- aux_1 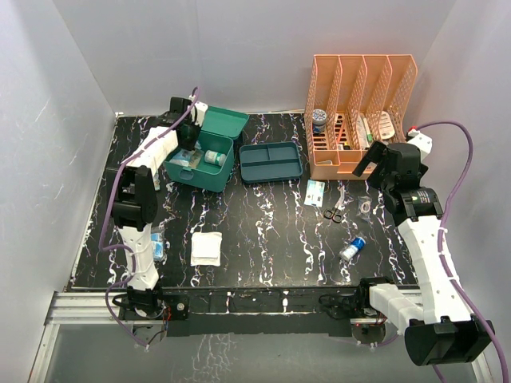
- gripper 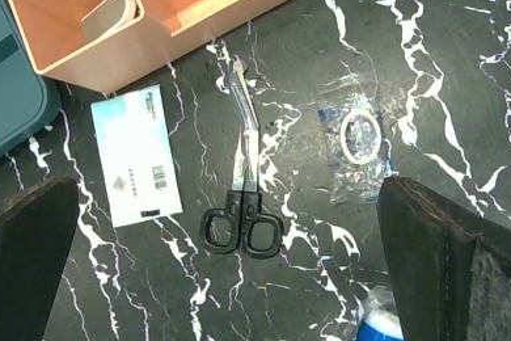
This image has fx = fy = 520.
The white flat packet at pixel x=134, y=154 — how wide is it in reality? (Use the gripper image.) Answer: 57 mm
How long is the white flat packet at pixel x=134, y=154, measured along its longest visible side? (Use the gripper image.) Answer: 96 mm
